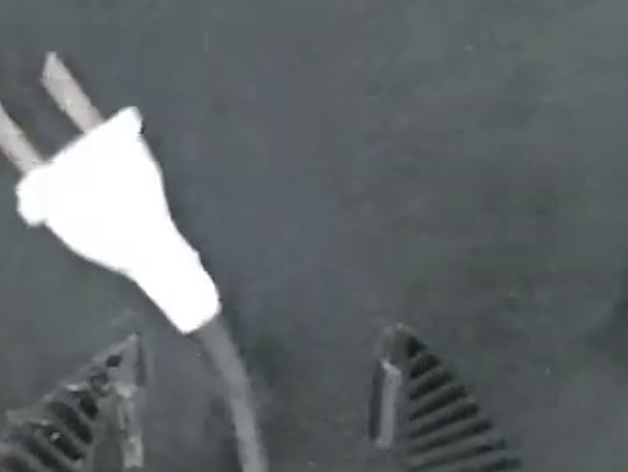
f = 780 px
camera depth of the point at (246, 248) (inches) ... 6.0
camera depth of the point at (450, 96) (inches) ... 5.8
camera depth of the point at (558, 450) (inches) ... 7.4
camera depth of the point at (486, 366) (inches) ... 6.9
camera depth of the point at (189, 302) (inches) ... 6.0
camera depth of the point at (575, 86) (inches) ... 6.0
